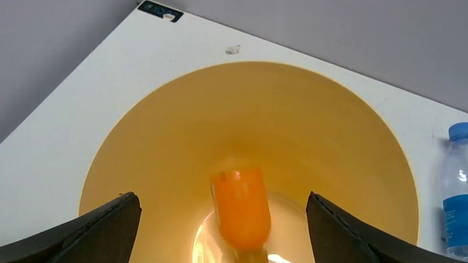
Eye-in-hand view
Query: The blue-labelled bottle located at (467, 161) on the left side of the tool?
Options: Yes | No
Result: No
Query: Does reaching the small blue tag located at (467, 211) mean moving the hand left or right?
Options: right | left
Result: right
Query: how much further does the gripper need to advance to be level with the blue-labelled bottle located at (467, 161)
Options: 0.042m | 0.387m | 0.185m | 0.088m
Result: 0.185m
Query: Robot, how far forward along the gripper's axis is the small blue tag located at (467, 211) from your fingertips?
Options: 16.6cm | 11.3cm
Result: 11.3cm
